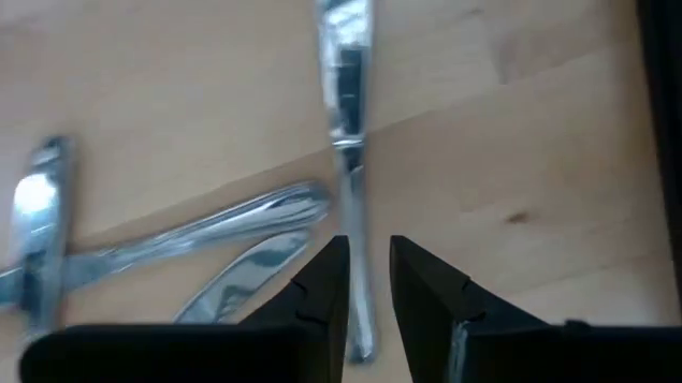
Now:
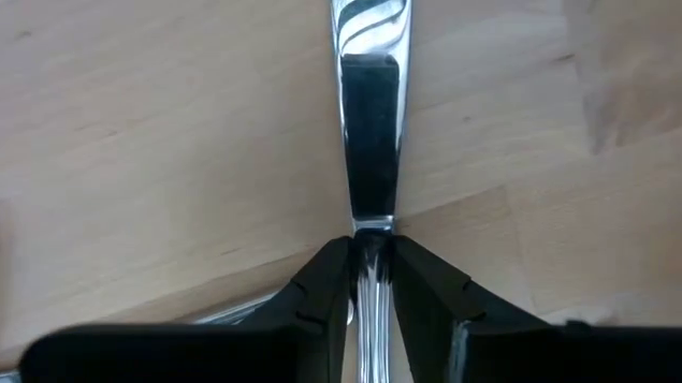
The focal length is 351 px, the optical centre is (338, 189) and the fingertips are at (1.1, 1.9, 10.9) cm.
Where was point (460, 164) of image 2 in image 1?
[406, 92]
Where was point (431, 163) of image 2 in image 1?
[386, 92]
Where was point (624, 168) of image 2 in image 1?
[525, 94]
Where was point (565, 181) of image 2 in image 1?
[482, 104]
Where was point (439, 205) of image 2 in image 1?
[393, 122]
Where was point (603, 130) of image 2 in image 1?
[506, 66]
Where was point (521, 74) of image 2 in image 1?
[444, 26]
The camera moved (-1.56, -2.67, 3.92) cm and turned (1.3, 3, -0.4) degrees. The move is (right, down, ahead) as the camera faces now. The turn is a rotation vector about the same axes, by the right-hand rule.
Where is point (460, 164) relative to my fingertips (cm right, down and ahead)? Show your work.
Same point in image 1: (406, 92)
Lens distortion: small
With the camera's turn undone = (406, 92) rotated by (-1.3, -3, 0.4) degrees = (387, 102)
Disparity in x = 387 − 460 = -73 px
Pixels from centre = 387 − 338 = 49 px
Depth = (focal length × move right − pixels from centre × move ahead) / disparity = (351 × (-1.56) − 49 × 3.92) / (-73) = (-547.56 − 192.08) / (-73) = -739.64 / (-73) = 10.1 cm
Right of the camera = (x − centre x) × depth / focal length = (460 − 338) × 10.1 / 351 = 3.5 cm
Down from the camera = (y − centre y) × depth / focal length = (164 − 189) × 10.1 / 351 = -0.7 cm
Offset = (right, down, depth) − fingertips = (3.5, -0.7, 10.1) − (1.1, 1.9, 10.9) = (2.4, -2.6, -0.8) cm
Between the fingers? no
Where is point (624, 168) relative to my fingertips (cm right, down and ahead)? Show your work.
Same point in image 1: (525, 94)
Lens distortion: small
With the camera's turn undone = (525, 94) rotated by (-1.3, -3, 0.4) degrees = (502, 106)
Disparity in x = 502 − 624 = -122 px
Pixels from centre = 502 − 338 = 164 px
Depth = (focal length × move right − pixels from centre × move ahead) / disparity = (351 × (-1.56) − 164 × 3.92) / (-122) = (-547.56 − 642.88) / (-122) = -1190.44 / (-122) = 9.8 cm
Right of the camera = (x − centre x) × depth / focal length = (624 − 338) × 9.8 / 351 = 8.0 cm
Down from the camera = (y − centre y) × depth / focal length = (168 − 189) × 9.8 / 351 = -0.6 cm
Offset = (right, down, depth) − fingertips = (8.0, -0.6, 9.8) − (1.1, 1.9, 10.9) = (6.9, -2.5, -1.1) cm
Between the fingers? no
